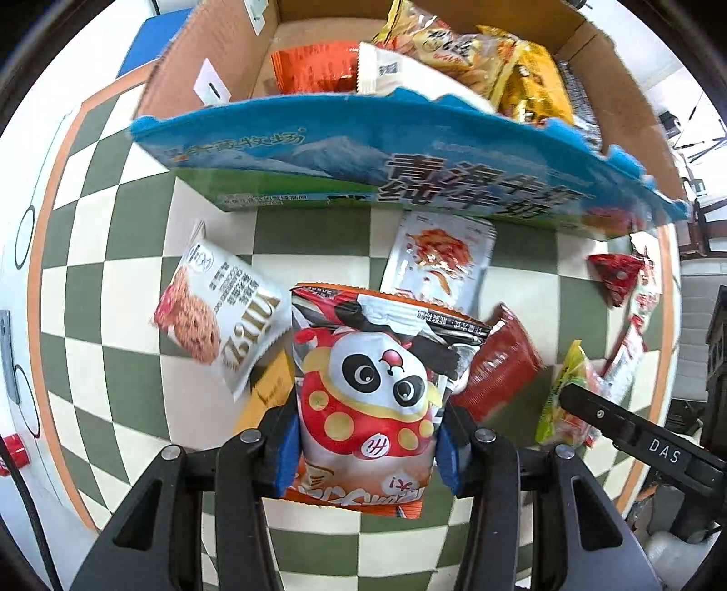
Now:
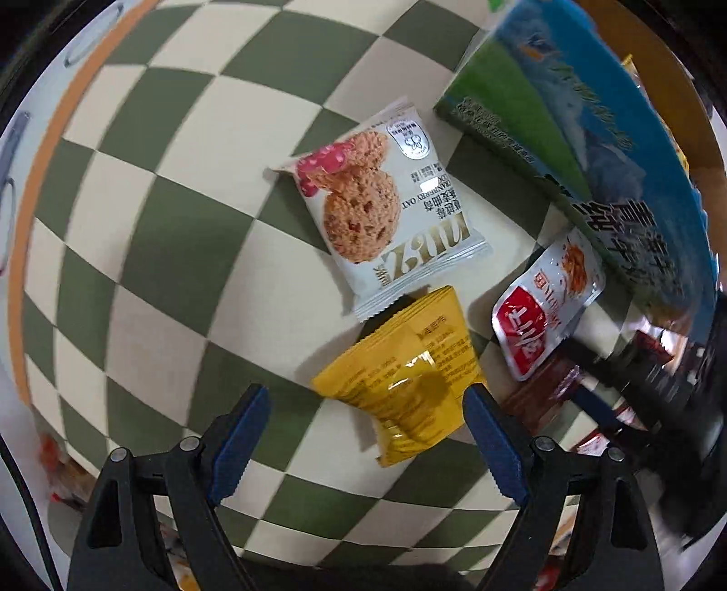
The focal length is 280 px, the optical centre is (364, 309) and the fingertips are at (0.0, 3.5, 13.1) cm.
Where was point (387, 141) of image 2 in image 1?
[187, 271]
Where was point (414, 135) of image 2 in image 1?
[200, 254]
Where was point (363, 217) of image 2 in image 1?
[197, 332]
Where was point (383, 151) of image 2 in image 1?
[186, 281]
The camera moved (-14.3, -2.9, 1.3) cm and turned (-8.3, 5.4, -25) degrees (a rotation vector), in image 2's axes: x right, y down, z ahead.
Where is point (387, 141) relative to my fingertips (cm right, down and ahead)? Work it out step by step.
Match in image 1: (187, 271)
Lens distortion: too large to triangulate
Depth by eye ≈ 12.3 cm
Right of the camera ≈ 1.1 cm
Down from the camera ≈ -8.5 cm
Offset = (right, down, depth) - fingertips = (1.1, -8.5, 12.3) - (0.0, 3.5, 13.1) = (1.1, -12.0, -0.8) cm
Between the fingers? no
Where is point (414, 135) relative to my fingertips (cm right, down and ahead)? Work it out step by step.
Match in image 1: (200, 254)
Lens distortion: too large to triangulate
Depth by eye ≈ 12.3 cm
Right of the camera ≈ 2.6 cm
Down from the camera ≈ -9.0 cm
Offset = (right, down, depth) - fingertips = (2.6, -9.0, 12.3) - (0.0, 3.5, 13.1) = (2.6, -12.5, -0.8) cm
Between the fingers? no
